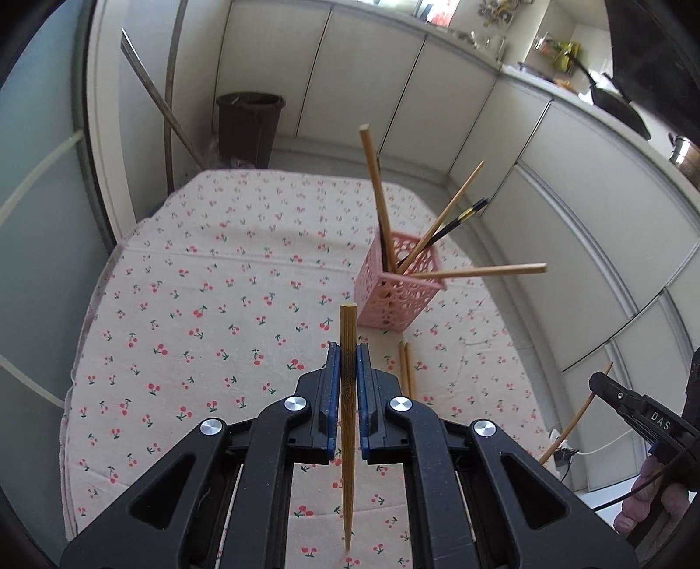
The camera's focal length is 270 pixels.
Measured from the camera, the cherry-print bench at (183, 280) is 29.5 cm away.
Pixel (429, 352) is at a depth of 33.2 cm.
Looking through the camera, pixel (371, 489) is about 20.8 cm away.
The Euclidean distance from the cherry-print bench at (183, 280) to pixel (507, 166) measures 113.5 cm.
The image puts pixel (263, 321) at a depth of 29.6 cm.
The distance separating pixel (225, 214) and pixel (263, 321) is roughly 20.2 cm.
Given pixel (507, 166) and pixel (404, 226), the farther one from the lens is pixel (507, 166).
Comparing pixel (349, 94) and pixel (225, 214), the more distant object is pixel (349, 94).
